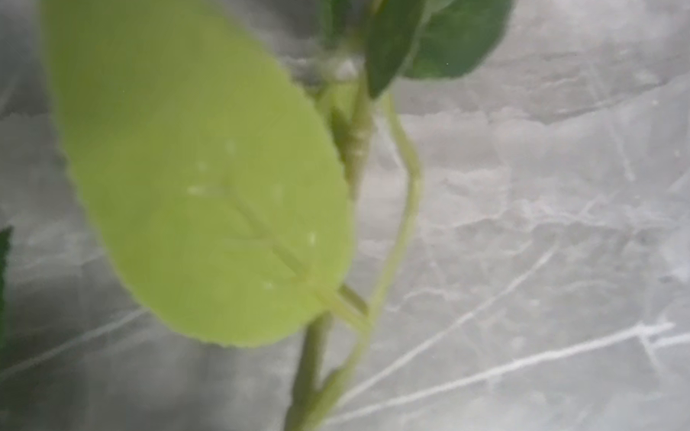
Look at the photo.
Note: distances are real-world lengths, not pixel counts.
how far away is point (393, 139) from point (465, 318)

About 4.2 cm.

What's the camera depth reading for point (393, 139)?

About 12.3 cm.

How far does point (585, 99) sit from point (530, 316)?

About 5.2 cm.

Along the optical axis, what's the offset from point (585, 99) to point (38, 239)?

About -3.9 cm.

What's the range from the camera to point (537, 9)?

About 13.8 cm.

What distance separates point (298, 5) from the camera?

About 12.2 cm.

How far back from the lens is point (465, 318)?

About 12.1 cm.

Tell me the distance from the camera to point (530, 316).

About 12.5 cm.

